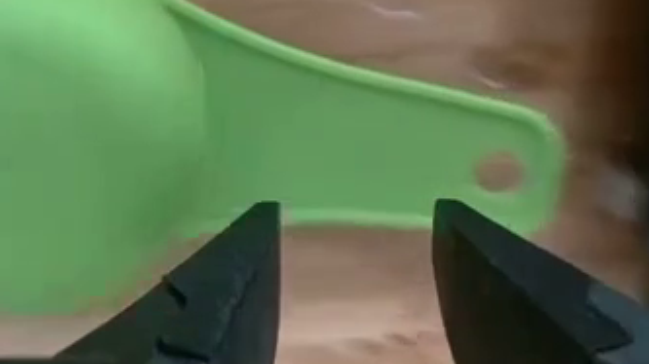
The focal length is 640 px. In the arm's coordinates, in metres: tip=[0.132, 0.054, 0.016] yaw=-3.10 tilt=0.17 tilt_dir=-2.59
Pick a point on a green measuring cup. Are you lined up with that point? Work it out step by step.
Green measuring cup: at (2, 164)
Spot straight below the gripper: (333, 168)
Gap right in the image ≈ -0.061 m
Gap up in the image ≈ 0.012 m
Image right, in the arm's axes = (cos(yaw), sin(yaw)) = (cos(-3.10), sin(-3.10)) = (-0.999, -0.042)
Image up, in the arm's axes = (-sin(yaw), cos(yaw)) = (0.042, -0.999)
Move = gap right · image right + gap up · image up = -0.061 · (-0.999, -0.042) + 0.012 · (0.042, -0.999) = (0.061, -0.009) m
New position = tip + move = (0.132, 0.054) + (0.061, -0.009) = (0.193, 0.045) m
Distance to move = √(0.061² + (-0.009)²) = 0.062 m
Lined up (within 0.02 m)? 0.062 ≥ 0.02, so no
